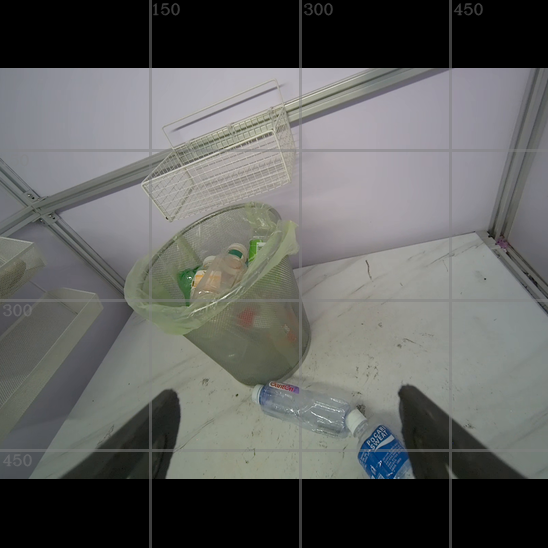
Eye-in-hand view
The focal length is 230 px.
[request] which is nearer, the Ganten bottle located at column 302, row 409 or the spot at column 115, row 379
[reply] Ganten bottle located at column 302, row 409
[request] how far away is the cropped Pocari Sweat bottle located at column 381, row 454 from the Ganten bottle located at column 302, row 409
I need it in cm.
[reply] 13.1
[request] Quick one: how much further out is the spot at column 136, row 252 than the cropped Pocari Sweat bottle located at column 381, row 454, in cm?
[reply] 47.4
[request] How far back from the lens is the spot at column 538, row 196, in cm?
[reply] 44.1
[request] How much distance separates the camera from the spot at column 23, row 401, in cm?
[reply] 50.9
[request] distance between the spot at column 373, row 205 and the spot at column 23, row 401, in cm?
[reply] 87.6
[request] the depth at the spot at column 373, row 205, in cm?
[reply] 57.6
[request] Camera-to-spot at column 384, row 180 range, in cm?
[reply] 53.2
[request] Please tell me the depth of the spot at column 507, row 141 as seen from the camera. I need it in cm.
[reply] 44.7
